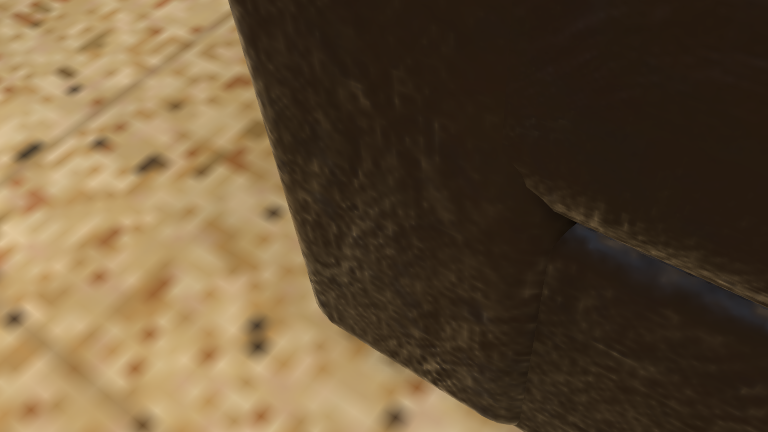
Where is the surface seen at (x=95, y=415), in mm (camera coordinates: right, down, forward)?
(-271, 187, 642)

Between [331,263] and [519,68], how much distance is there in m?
0.271

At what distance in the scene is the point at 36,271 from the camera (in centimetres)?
75.8

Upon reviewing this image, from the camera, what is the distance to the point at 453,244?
382mm

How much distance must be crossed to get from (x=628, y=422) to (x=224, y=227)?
19.72 inches

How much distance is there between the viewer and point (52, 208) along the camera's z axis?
0.817 metres

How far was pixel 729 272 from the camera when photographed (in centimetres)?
27.3

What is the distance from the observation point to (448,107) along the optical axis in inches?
12.05

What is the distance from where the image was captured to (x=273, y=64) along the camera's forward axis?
0.369 metres

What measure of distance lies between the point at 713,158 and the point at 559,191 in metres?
0.073

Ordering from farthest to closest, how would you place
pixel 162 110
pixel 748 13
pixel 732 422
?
pixel 162 110 → pixel 732 422 → pixel 748 13

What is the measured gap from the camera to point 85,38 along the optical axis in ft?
3.411

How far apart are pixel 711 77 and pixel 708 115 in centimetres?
1.5

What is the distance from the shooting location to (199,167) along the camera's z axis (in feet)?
2.761

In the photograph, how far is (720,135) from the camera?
0.231m

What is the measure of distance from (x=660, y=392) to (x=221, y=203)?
1.828ft

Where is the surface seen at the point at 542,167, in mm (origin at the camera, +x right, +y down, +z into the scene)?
(68, -21, 295)

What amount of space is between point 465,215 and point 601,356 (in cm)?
11.7

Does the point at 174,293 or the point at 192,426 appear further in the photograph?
the point at 174,293

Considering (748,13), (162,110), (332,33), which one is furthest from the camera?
(162,110)

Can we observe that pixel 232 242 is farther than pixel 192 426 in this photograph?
Yes

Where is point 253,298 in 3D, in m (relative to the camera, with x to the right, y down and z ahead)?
(-0.136, 0.086, 0.711)

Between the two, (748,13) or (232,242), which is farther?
(232,242)
